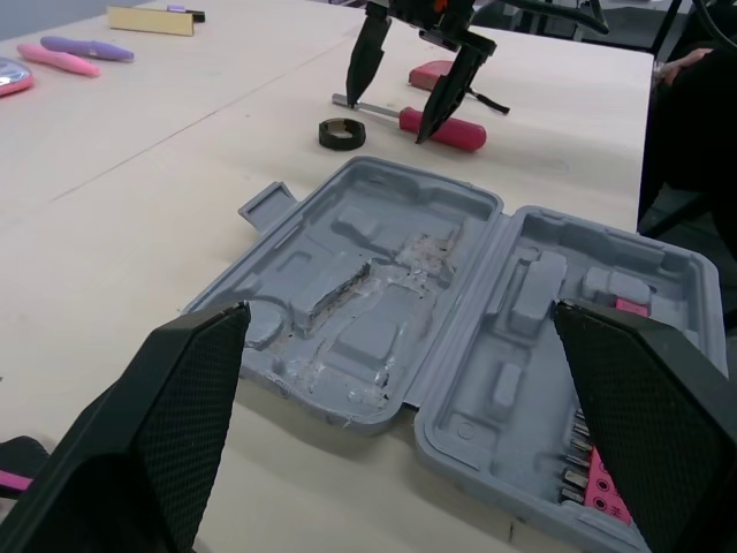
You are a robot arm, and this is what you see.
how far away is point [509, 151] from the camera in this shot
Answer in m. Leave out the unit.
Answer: 0.408
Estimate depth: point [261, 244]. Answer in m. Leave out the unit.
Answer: 0.271
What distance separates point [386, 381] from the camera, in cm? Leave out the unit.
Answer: 21.7
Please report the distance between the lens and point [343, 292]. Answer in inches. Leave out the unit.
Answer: 10.1
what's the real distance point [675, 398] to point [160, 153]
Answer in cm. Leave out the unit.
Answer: 41.5
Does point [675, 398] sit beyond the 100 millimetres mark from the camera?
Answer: no
